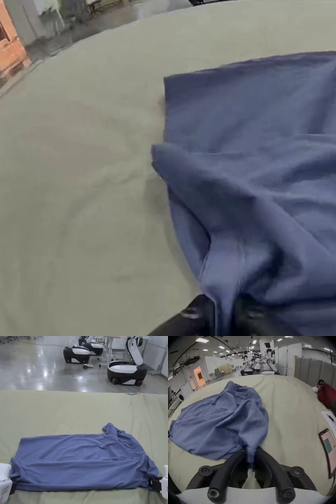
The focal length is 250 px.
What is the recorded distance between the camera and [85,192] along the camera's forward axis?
0.713 feet

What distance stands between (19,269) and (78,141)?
0.157 metres

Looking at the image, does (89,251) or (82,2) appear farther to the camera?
(82,2)

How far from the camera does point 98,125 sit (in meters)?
0.296

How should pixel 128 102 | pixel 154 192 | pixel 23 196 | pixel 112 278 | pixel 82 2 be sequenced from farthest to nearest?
pixel 82 2 → pixel 128 102 → pixel 23 196 → pixel 154 192 → pixel 112 278

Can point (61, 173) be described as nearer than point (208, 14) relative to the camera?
Yes

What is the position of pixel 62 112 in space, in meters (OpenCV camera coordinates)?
(-0.171, -0.089, 0.374)

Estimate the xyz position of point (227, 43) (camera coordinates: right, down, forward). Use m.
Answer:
(0.092, -0.218, 0.386)

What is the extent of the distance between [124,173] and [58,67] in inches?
23.20

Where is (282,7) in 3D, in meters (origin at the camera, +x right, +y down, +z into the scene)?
(0.287, -0.455, 0.543)

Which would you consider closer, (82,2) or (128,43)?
(128,43)

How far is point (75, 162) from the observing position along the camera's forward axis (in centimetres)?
25.7

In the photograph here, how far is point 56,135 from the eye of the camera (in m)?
0.321

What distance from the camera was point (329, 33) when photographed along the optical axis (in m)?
0.340

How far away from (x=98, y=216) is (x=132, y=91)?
204 millimetres

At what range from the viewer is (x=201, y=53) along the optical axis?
1.234 feet

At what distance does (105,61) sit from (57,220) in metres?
0.412

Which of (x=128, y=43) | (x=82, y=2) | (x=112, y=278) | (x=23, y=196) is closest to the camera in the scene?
(x=112, y=278)

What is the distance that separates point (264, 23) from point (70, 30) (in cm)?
649.5

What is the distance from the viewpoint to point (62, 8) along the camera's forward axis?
16.937 ft

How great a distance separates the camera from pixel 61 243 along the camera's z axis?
188 mm

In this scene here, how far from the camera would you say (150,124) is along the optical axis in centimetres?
26.0

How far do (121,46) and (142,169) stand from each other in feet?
1.519
